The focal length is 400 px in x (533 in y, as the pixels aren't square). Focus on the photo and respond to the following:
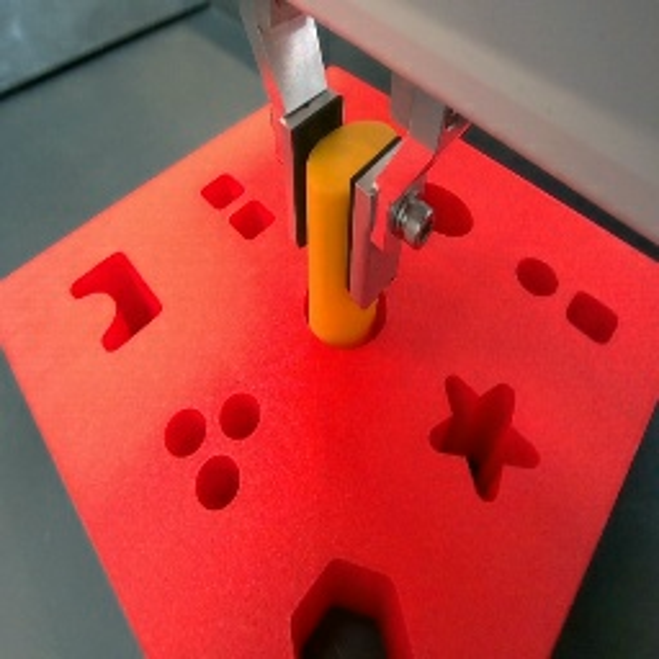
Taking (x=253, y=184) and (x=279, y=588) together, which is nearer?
(x=279, y=588)

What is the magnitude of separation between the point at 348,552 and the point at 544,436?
0.079 meters

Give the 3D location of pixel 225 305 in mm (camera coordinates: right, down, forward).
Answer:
(-42, -8, 176)

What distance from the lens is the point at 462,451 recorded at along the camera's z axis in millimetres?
173

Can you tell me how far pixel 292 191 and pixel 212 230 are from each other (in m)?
0.073

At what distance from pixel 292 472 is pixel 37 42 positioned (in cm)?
41.3

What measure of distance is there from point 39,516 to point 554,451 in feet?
0.722

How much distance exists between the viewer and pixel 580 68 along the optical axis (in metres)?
0.057

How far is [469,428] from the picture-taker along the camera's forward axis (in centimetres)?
16.8

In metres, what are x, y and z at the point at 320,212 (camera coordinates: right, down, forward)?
(0.000, -0.028, 0.129)

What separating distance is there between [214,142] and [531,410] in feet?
0.640

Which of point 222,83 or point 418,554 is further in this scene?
point 222,83

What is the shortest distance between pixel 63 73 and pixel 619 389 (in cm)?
46.9

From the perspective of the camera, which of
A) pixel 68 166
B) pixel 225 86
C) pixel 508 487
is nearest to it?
pixel 508 487

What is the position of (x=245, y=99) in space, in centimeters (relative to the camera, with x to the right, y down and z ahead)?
(-6.7, -15.2, 35.2)

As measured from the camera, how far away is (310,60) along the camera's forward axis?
126 millimetres

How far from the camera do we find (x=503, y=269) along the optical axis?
7.22 inches

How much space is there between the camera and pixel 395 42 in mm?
75

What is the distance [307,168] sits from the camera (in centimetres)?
12.8

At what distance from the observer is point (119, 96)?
356mm

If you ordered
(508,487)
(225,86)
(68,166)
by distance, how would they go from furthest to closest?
1. (225,86)
2. (68,166)
3. (508,487)

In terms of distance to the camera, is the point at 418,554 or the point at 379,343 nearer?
the point at 418,554

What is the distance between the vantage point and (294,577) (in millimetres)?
124
